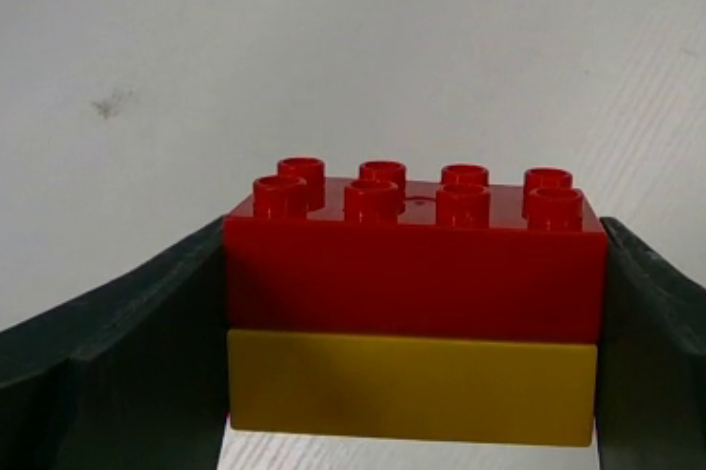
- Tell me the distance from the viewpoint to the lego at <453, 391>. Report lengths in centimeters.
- Roughly 12.7 cm from the viewpoint.
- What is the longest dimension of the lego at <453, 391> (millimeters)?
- My estimate is 62 mm.
